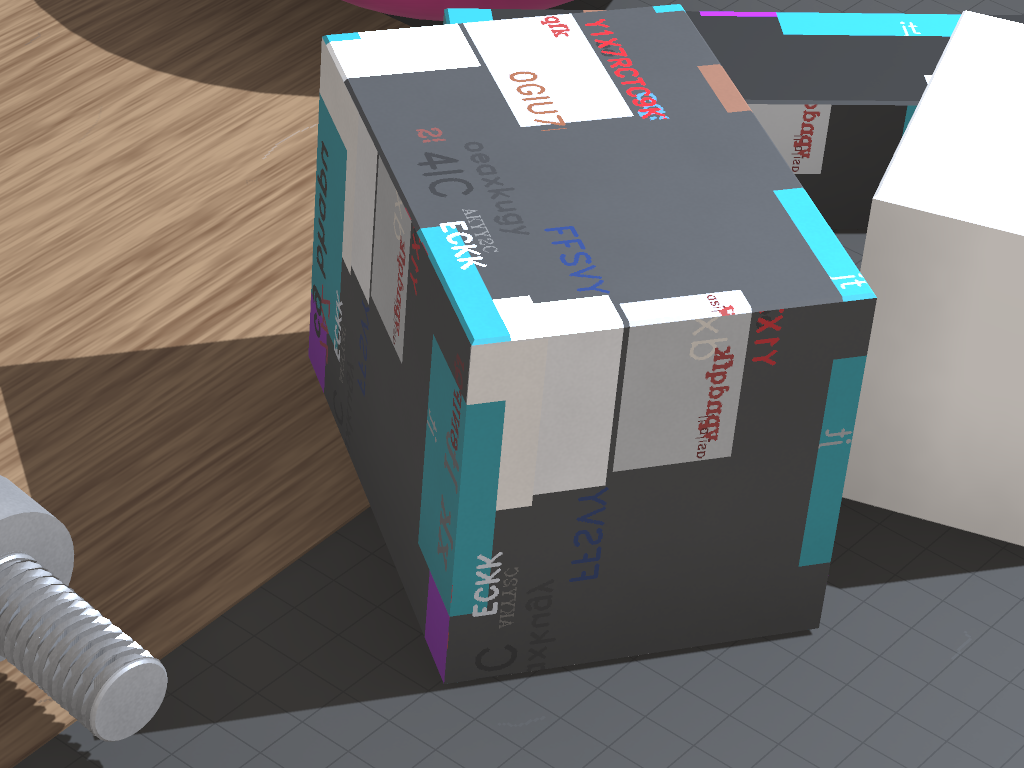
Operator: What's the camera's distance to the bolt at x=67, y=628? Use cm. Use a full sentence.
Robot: In camera coordinates, the bolt at x=67, y=628 has a depth of 61.7 cm.
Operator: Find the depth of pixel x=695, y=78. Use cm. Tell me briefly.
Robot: Pixel x=695, y=78 appears at a camera distance of 68.4 cm.
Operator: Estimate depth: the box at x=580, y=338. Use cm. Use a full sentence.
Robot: The box at x=580, y=338 appears at a camera distance of 60.5 cm.
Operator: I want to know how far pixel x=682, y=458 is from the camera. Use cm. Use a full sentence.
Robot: The estimated depth of pixel x=682, y=458 from the camera is 63.2 cm.
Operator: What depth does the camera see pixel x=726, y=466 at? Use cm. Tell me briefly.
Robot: The camera's distance to pixel x=726, y=466 comes out to 63.7 cm.
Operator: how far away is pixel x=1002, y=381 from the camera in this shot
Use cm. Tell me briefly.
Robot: The distance between the lens and pixel x=1002, y=381 is 68.1 cm.
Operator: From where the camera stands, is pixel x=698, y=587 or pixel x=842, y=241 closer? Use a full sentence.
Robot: When pixel x=698, y=587 and pixel x=842, y=241 are compared by distance to the camera, the closer is pixel x=698, y=587.
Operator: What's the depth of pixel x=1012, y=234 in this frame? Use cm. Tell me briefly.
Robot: The scene depth at pixel x=1012, y=234 is 66.0 cm.
